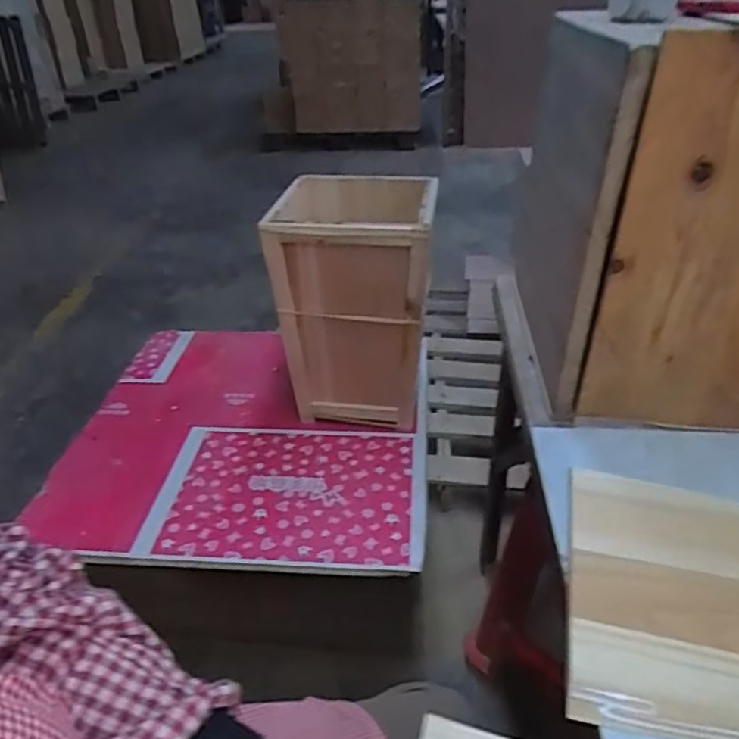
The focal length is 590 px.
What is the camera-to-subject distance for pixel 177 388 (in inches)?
45.57

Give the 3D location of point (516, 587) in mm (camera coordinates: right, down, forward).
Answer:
(246, 365, 993)

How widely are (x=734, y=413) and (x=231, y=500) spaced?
2.227ft

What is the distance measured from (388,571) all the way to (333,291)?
40.3 cm

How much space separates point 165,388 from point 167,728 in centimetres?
94.1

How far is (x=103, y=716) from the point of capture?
28.7 centimetres

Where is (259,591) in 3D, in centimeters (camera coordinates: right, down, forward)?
(-19.2, 38.8, 103.6)

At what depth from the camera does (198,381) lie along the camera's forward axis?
117.0 centimetres

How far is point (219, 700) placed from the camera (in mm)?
303

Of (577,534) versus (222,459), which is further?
(222,459)

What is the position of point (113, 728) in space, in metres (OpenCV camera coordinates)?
(-0.123, 0.172, 0.285)

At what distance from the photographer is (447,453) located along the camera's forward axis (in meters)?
1.470

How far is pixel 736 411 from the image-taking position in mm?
606

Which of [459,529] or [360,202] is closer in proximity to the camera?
[360,202]

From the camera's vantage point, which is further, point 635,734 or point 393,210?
point 393,210

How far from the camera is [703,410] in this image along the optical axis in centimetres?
61.1

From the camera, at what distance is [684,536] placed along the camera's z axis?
18.65 inches

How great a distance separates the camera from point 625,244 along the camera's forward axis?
526 millimetres

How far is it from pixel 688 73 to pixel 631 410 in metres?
0.321

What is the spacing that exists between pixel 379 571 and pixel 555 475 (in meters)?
0.349

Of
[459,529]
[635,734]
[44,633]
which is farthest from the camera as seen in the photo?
[459,529]

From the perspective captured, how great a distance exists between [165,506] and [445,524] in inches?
28.51

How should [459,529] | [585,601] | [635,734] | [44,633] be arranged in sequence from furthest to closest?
[459,529] > [585,601] > [635,734] > [44,633]
